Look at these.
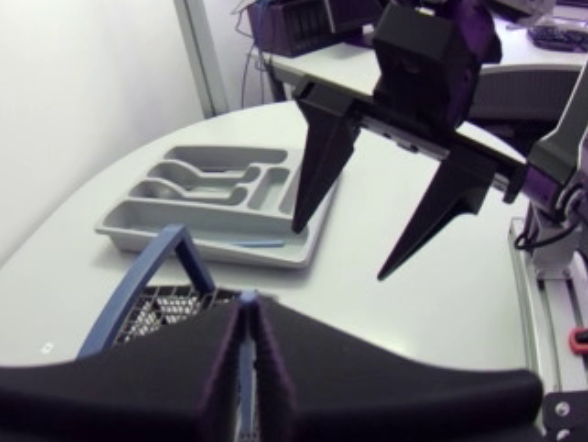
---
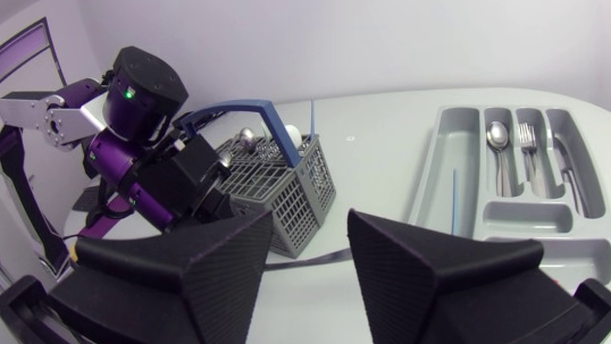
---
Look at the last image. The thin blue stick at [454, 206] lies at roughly 31.4 centimetres from the camera.
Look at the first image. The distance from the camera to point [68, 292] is 59.4 centimetres.
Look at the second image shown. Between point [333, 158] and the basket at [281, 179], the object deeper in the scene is point [333, 158].
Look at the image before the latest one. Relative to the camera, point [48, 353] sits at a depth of 49.4 centimetres.
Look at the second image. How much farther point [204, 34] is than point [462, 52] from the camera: 41.3 centimetres.
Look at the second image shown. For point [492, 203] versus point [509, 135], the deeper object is point [509, 135].
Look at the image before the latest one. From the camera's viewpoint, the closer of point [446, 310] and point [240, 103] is point [446, 310].
